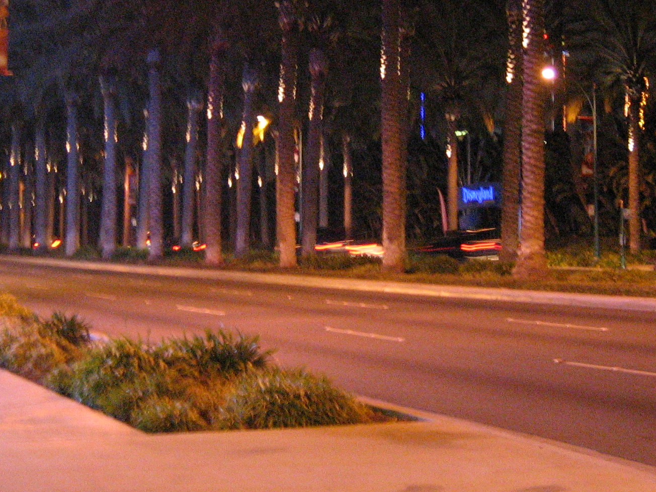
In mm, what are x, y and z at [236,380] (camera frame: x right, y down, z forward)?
(-901, 1322, 12142)

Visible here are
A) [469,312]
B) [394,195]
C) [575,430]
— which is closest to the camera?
[575,430]

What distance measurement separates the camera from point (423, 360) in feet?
55.1

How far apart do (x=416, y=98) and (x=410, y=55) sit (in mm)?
10752

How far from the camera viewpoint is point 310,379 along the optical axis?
1126 centimetres

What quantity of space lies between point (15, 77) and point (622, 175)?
1228 inches

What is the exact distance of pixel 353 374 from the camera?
15.4 m

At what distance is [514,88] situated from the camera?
37388mm

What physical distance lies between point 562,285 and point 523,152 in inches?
166

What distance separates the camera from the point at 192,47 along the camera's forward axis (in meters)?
50.7

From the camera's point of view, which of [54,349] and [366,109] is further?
[366,109]

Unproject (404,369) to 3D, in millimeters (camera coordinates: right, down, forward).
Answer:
(987, 1590, 15881)

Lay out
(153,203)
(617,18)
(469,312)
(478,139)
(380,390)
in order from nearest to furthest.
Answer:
(380,390)
(469,312)
(617,18)
(153,203)
(478,139)

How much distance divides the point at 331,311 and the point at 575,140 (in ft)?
146

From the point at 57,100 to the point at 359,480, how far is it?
207ft

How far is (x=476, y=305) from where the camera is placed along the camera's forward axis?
27843 mm

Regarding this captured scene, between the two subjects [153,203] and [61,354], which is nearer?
[61,354]

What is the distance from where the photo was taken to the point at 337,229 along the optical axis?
258ft

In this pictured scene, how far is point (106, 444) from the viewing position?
9.52 meters

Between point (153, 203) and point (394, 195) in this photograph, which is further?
point (153, 203)

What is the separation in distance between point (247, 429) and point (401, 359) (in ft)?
22.3

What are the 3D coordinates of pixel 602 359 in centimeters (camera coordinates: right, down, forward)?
(373, 153, 1661)

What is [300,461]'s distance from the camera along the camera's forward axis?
350 inches
